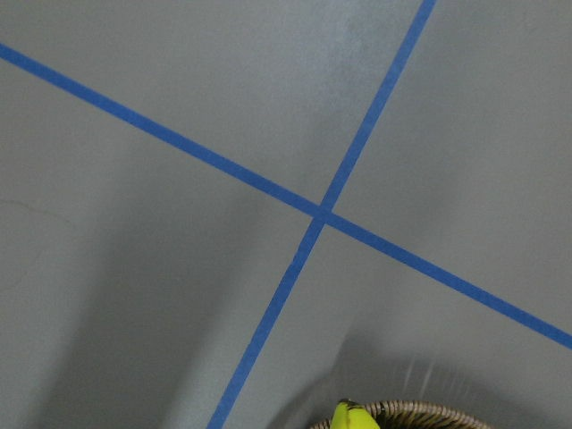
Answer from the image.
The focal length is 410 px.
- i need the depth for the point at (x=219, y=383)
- 29.9 centimeters
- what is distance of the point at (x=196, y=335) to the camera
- 30.0 centimeters
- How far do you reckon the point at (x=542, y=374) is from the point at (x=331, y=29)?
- 31.6 centimeters
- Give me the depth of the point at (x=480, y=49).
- 33.2 centimeters
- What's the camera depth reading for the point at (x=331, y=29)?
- 32.2 centimeters
